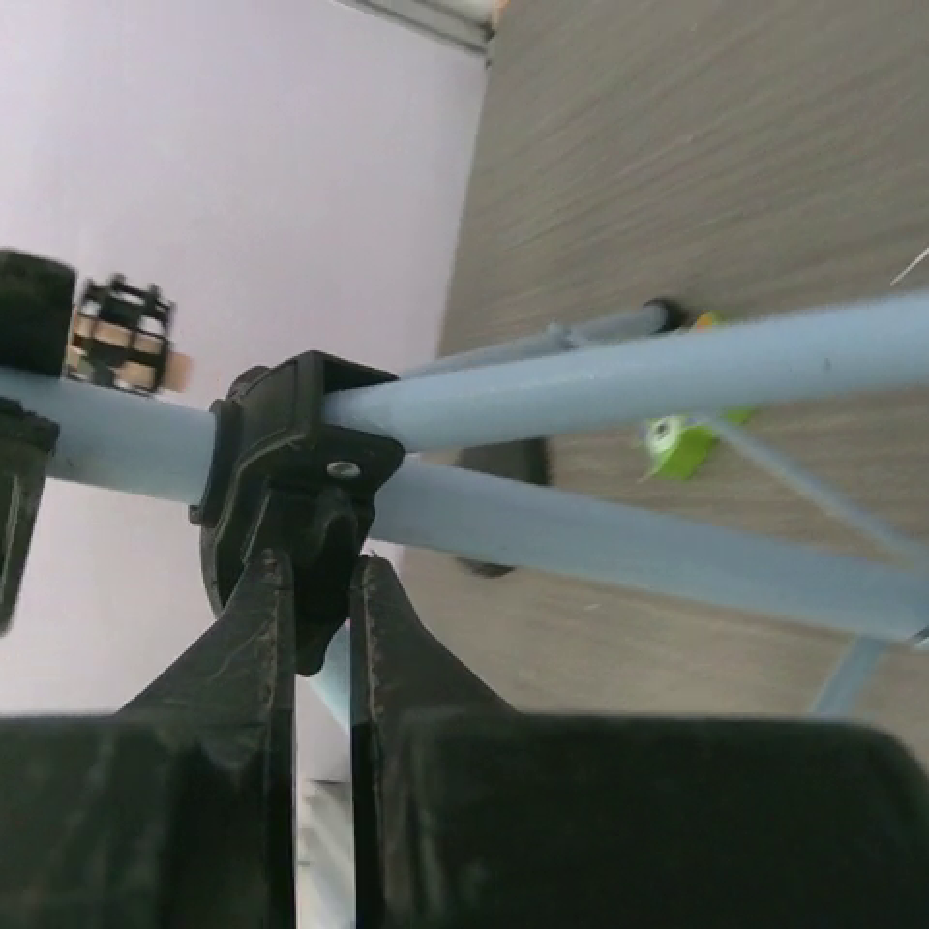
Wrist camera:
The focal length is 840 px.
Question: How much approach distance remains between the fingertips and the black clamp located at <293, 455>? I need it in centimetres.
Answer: 1.3

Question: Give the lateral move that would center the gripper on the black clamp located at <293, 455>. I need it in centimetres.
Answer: left by 0.6

